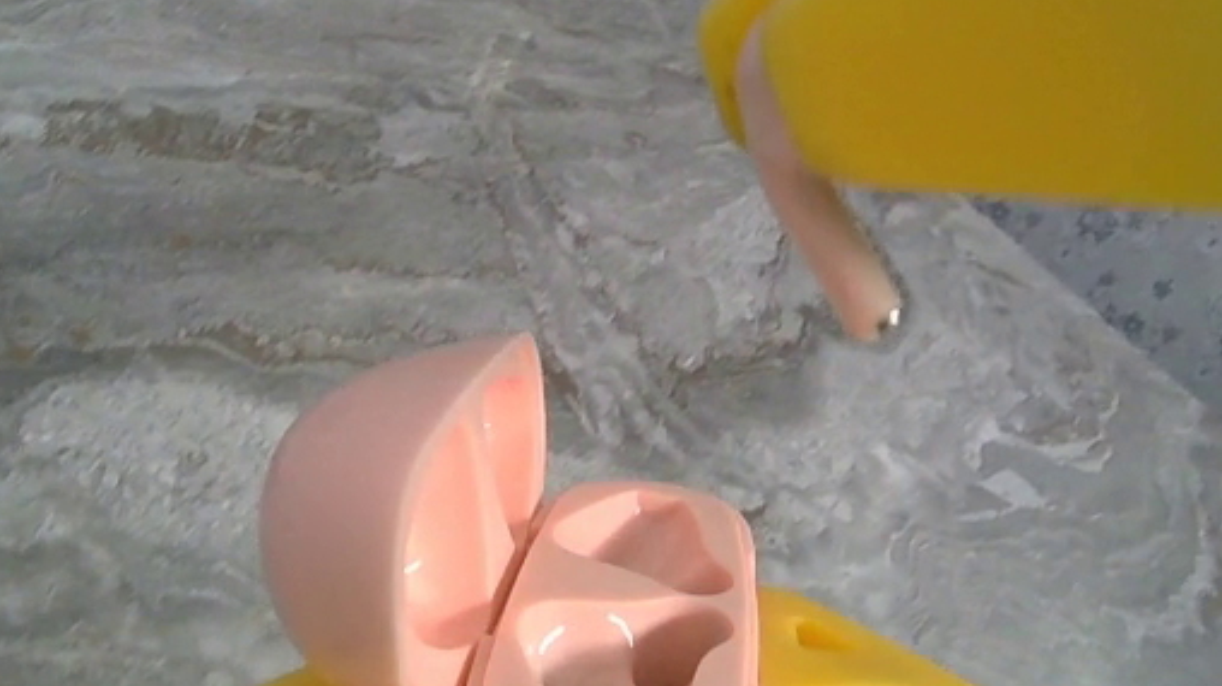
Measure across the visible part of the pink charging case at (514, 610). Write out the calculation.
Actual size: about 3.7 cm
Opposite edges: (277, 610), (756, 610)
Size in pixels = 756 - 277 = 479 px
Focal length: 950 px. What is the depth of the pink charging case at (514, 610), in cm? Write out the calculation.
Distance from the camera = focal length * actual size / size in pixels = 950 * 3.7 / 479 = 7.3 cm
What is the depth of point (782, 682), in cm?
7.1
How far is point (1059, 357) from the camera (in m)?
0.512
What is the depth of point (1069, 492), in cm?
42.5
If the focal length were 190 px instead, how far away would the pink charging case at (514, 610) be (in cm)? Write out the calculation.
Distance from the camera = focal length * actual size / size in pixels = 190 * 3.7 / 479 = 1.5 cm
